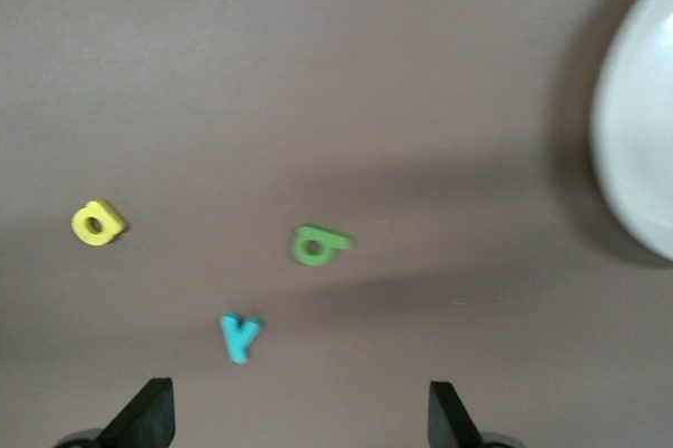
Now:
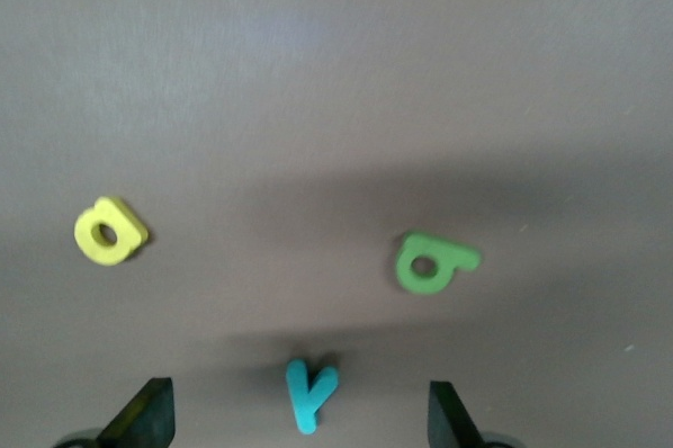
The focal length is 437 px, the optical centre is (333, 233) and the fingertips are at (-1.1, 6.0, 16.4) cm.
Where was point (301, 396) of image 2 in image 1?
[233, 336]
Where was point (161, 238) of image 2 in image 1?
[134, 227]
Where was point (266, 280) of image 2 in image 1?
[207, 257]
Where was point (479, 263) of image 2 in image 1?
[353, 246]
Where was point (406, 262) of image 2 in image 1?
[301, 245]
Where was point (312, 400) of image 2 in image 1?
[241, 339]
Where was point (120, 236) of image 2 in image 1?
[105, 227]
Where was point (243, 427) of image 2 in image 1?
[193, 359]
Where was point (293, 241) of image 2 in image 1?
[225, 230]
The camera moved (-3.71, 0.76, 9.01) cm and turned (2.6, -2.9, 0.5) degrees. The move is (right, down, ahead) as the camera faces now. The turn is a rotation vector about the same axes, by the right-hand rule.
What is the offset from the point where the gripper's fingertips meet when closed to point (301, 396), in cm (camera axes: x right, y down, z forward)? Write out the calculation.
Match in image 1: (233, 336)
Lens distortion: small
Corrected for the turn = (233, 336) rotated by (-2.6, 2.9, -0.5) degrees = (256, 357)
Parallax in x = 256 - 301 = -45 px
Pixels from centre = 256 - 333 = -77 px
Depth = (focal length × move right - pixels from centre × move ahead) / parallax = (437 × (-3.71) - (-77) × 9.01) / (-45) = (-1621.27 - (-693.77)) / (-45) = -927.5 / (-45) = 20.6 cm
Right of the camera = (x - centre x) × depth / focal length = (301 - 333) × 20.6 / 437 = -1.5 cm
Down from the camera = (y - centre y) × depth / focal length = (396 - 233) × 20.6 / 437 = 7.7 cm
Offset = (right, down, depth) - fingertips = (-1.5, 7.7, 20.6) - (-1.1, 6.0, 16.4) = (-0.4, 1.7, 4.2) cm
If I closed now, would that point be between the fingertips? no
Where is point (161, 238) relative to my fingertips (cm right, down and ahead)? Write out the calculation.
Match in image 1: (134, 227)
Lens distortion: small
Corrected for the turn = (134, 227) rotated by (-2.6, 2.9, -0.5) degrees = (160, 248)
Parallax in y = 248 - 238 = 10 px
Pixels from centre = 248 - 233 = 15 px
Depth = (focal length × move down - pixels from centre × move ahead) / parallax = (437 × 0.76 - 15 × 9.01) / 10 = (332.12 - 135.15) / 10 = 196.97 / 10 = 19.7 cm
Right of the camera = (x - centre x) × depth / focal length = (161 - 333) × 19.7 / 437 = -7.8 cm
Down from the camera = (y - centre y) × depth / focal length = (238 - 233) × 19.7 / 437 = 0.2 cm
Offset = (right, down, depth) - fingertips = (-7.8, 0.2, 19.7) - (-1.1, 6.0, 16.4) = (-6.7, -5.8, 3.3) cm
If I closed now, would that point be between the fingertips? no
